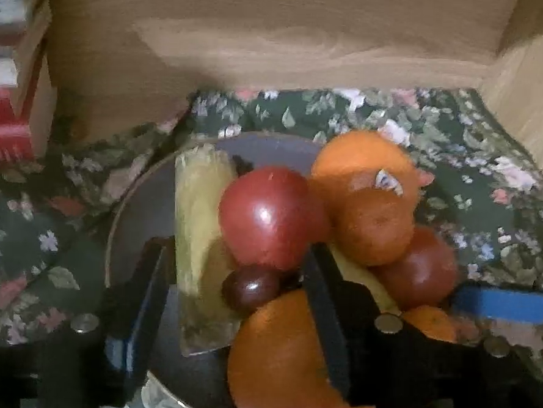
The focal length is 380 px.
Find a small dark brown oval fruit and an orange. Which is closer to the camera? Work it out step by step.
Small dark brown oval fruit: at (249, 287), depth ≈ 13.5 cm
Orange: at (280, 386), depth ≈ 10.5 cm
Depths: 10.5 < 13.5
Closer to the camera: orange
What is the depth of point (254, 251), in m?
0.14
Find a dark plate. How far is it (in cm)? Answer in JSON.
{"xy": [195, 381], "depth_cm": 14.0}
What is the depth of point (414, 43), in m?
0.36
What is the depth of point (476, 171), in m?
0.30
